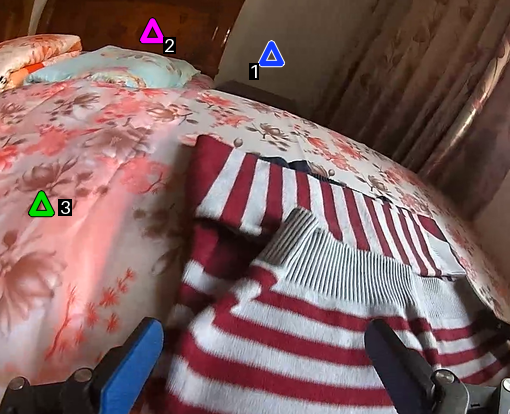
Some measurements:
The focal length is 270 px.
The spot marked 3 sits 0.167 meters from the camera.
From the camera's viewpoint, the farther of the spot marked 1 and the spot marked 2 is the spot marked 1.
